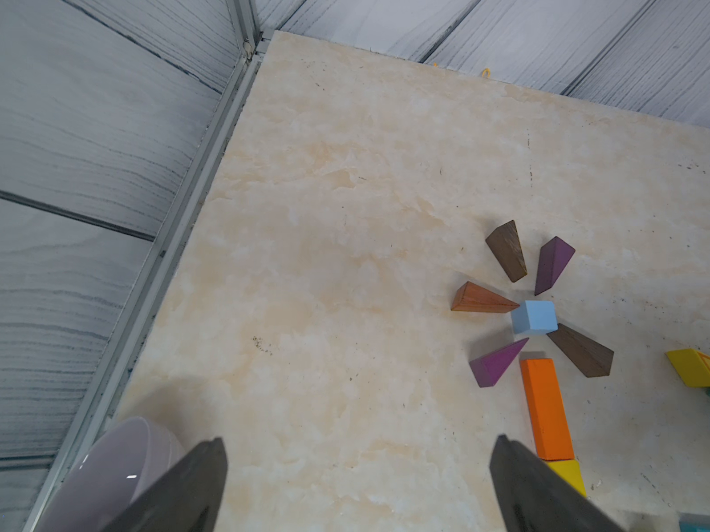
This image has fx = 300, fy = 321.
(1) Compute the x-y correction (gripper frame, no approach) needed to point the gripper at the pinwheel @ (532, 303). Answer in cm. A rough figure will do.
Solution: Shift 19 centimeters to the right and 7 centimeters down.
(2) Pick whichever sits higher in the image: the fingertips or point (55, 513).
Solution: In the image, the fingertips appear higher than point (55, 513).
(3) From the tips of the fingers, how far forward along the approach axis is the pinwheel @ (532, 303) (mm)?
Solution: I'd say 207 millimeters.
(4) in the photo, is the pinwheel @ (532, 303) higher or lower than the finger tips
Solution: In the photo, the pinwheel @ (532, 303) appears higher than the finger tips.
